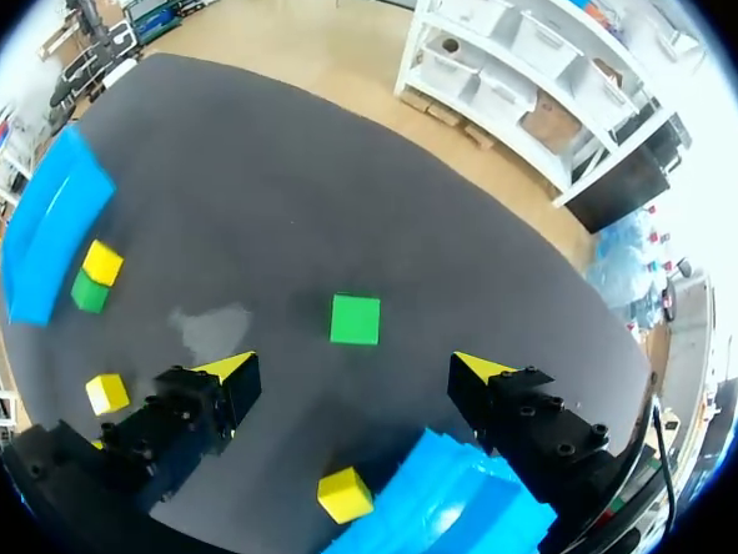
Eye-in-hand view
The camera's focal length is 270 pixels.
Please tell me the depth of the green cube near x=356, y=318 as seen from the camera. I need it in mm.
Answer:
That's 162 millimetres.
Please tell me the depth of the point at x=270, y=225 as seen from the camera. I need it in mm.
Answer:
That's 201 millimetres.
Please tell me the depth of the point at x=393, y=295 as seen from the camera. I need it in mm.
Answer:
That's 198 millimetres.
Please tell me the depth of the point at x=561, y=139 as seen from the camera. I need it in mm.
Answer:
That's 970 millimetres.
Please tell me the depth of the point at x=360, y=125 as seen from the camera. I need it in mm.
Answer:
That's 236 millimetres.
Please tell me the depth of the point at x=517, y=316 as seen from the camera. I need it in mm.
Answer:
That's 205 millimetres.
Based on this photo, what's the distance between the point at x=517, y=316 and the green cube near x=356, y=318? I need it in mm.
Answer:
~145 millimetres
